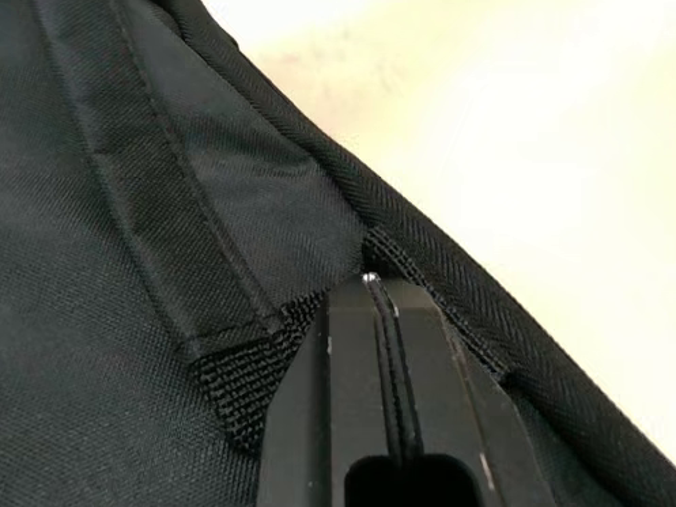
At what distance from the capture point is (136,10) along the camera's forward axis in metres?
0.13

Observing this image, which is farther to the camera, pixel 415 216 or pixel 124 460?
pixel 415 216

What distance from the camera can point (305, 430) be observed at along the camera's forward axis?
0.06 meters

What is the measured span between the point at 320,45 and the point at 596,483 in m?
0.14

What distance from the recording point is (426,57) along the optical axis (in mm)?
167

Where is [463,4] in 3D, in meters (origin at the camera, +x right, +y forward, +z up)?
(0.042, 0.177, 0.083)

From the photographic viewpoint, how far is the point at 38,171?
4.17 inches

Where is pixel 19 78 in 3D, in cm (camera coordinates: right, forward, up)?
(-7.2, 11.6, 4.0)

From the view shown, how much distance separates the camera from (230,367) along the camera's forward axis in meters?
0.09

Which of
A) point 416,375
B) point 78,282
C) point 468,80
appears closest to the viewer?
point 416,375

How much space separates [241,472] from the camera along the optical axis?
0.08 meters

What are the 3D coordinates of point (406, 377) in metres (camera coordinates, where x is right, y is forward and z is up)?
(0.008, 0.068, -0.015)

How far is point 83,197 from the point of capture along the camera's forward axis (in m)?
0.10

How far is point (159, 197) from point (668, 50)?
0.16 m

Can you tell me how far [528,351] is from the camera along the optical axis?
9.8 centimetres

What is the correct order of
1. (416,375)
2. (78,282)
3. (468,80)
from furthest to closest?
(468,80), (78,282), (416,375)

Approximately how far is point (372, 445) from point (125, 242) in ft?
0.20

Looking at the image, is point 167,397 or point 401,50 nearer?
point 167,397

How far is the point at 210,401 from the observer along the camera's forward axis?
85mm

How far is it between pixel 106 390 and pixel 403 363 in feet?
0.17

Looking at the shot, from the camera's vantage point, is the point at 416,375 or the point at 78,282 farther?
the point at 78,282

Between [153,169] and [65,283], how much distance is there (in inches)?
1.05
